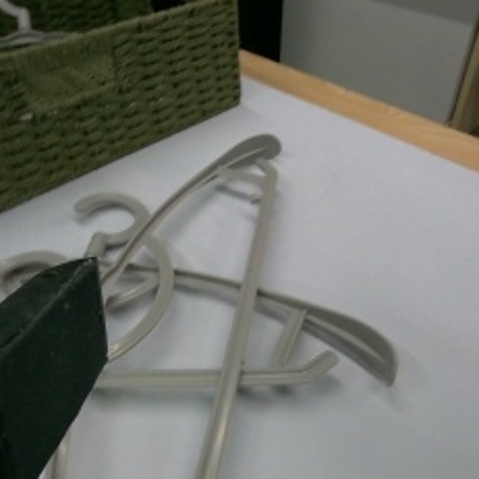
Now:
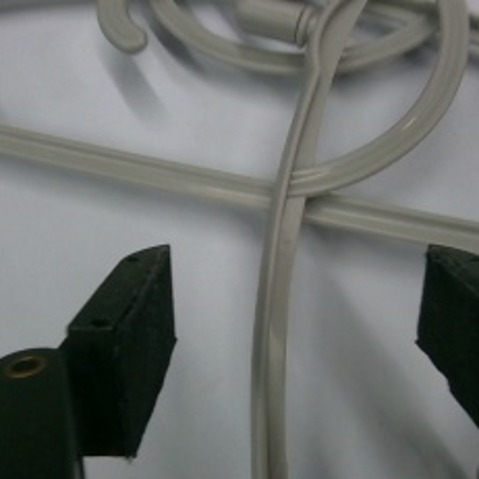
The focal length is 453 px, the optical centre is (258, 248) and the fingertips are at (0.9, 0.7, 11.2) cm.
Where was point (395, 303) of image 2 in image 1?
[146, 427]
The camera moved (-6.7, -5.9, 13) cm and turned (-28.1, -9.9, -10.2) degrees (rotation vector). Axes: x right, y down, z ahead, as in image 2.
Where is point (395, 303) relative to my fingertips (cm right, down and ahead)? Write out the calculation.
Same point in image 1: (146, 427)
Lens distortion: small
Corrected for the turn = (146, 427) rotated by (28.1, 9.9, 10.2) degrees = (223, 181)
Shift in x = 223 - 395 = -172 px
Pixels from centre = 223 - 258 = -35 px
Depth = (focal length * move right - pixels from centre * move ahead) / shift = (453 * (-6.7) - (-35) * 13) / (-172) = (-3035.1 - (-455)) / (-172) = -2580.1 / (-172) = 15.0 cm
Right of the camera = (x - centre x) * depth / focal length = (395 - 258) * 15.0 / 453 = 4.5 cm
Down from the camera = (y - centre y) * depth / focal length = (303 - 248) * 15.0 / 453 = 1.8 cm
Offset = (right, down, depth) - fingertips = (4.5, 1.8, 15.0) - (0.9, 0.7, 11.2) = (3.6, 1.1, 3.8) cm
Between the fingers? no
